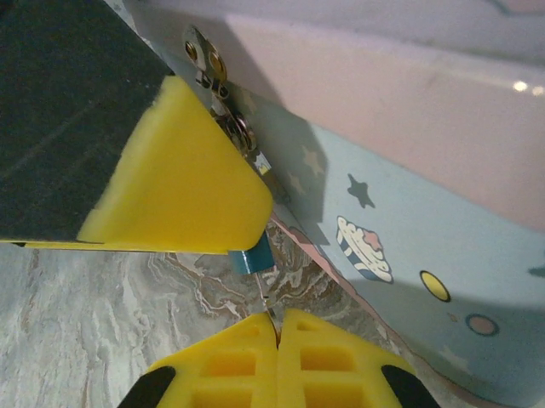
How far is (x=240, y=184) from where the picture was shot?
0.075 meters

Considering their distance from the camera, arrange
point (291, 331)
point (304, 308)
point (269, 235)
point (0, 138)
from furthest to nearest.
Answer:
point (269, 235)
point (304, 308)
point (291, 331)
point (0, 138)

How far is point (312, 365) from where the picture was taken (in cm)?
7.3

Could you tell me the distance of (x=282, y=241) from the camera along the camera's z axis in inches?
6.32

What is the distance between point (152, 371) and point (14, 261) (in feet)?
0.909

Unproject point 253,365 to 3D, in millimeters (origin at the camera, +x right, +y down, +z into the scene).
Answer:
(-4, 35, 72)

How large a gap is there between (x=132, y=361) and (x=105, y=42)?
0.151 m

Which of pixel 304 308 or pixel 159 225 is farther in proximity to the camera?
pixel 304 308

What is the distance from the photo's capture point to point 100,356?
0.170m

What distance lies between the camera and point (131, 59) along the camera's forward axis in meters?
0.060

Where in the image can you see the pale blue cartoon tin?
(409, 229)

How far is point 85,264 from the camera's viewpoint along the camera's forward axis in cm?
22.1

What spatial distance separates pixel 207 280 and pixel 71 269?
119 mm

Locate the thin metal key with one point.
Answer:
[270, 310]

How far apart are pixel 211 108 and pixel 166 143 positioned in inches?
1.26

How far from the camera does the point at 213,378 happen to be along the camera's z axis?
6.0 cm

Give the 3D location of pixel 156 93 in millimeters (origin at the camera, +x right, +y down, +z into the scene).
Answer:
(-22, -21, 62)

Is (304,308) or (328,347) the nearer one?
(328,347)

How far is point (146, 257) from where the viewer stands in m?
0.198

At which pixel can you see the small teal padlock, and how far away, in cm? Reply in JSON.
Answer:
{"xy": [253, 255], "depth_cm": 8.6}
